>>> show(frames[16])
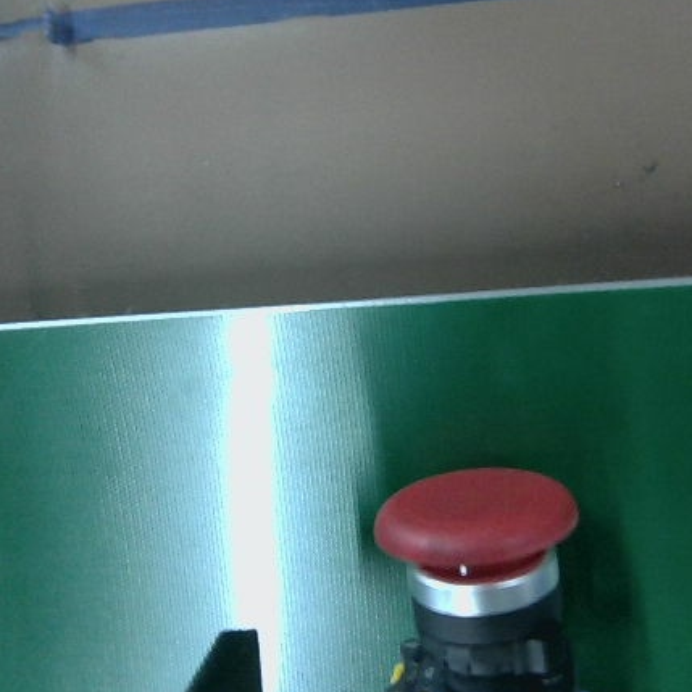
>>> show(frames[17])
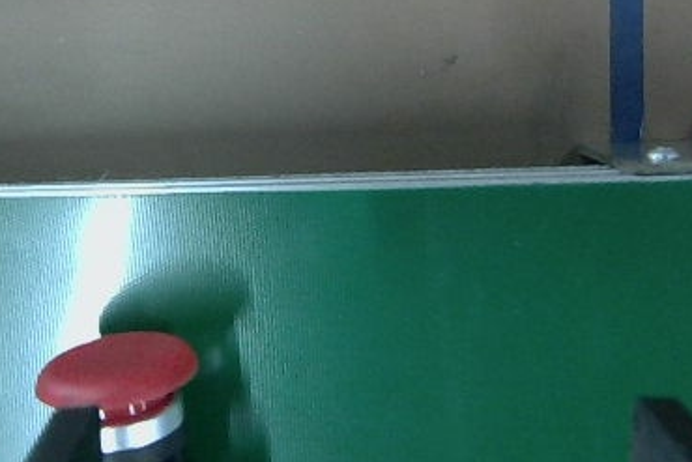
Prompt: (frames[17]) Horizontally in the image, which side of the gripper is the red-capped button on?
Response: left

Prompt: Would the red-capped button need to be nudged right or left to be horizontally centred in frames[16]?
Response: left

